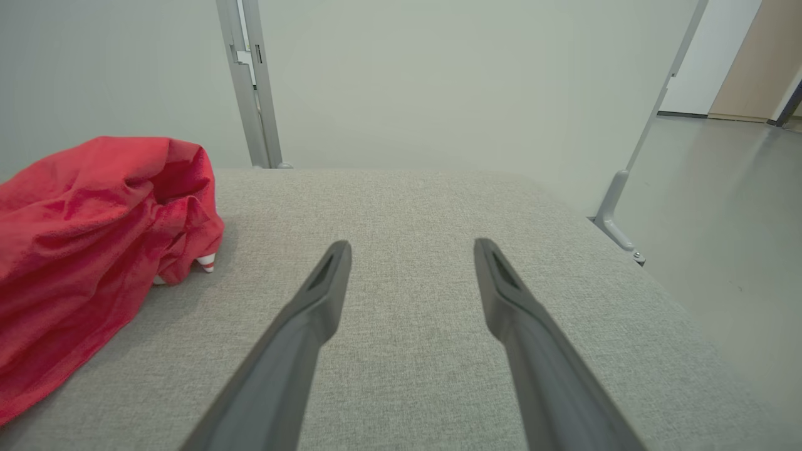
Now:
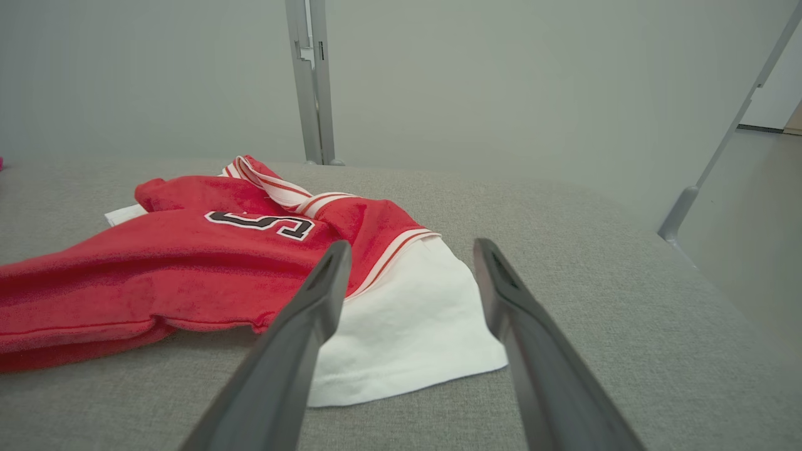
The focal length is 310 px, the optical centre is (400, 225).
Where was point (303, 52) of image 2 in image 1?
[240, 56]
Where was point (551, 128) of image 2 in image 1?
[491, 123]
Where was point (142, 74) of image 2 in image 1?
[66, 84]
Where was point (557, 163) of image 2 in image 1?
[499, 156]
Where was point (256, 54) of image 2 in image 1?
[190, 58]
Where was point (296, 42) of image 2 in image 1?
[231, 45]
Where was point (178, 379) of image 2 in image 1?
[103, 389]
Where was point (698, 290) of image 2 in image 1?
[612, 260]
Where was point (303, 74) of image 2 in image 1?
[241, 77]
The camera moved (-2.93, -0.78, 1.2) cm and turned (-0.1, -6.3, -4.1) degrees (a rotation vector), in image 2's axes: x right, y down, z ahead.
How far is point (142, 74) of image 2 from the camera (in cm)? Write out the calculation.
Same point in image 1: (66, 84)
Lens distortion: too large to triangulate
Depth ≈ 66.6 cm
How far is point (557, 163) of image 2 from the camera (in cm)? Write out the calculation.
Same point in image 1: (499, 156)
Lens distortion: small
With the camera's turn undone = (499, 156) rotated by (0.1, 6.3, 4.1) degrees = (543, 161)
Disparity in x = 543 − 557 = -14 px
Pixels from centre = 543 − 400 = 143 px
Depth = (focal length × move right − pixels from centre × move ahead) ÷ disparity = (310 × (-2.93) − 143 × 1.2) ÷ (-14) = (-908.3 − 171.6) ÷ (-14) = -1079.9 ÷ (-14) = 77.1 cm
